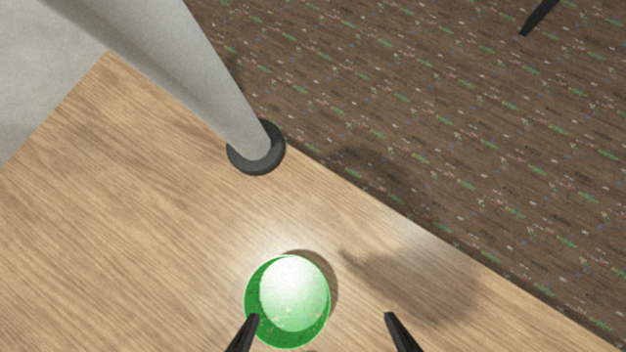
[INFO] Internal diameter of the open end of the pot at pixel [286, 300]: 10.3 cm
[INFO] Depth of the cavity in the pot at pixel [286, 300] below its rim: 5.2 cm
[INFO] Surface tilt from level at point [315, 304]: 0 deg
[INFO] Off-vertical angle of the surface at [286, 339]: 4 deg
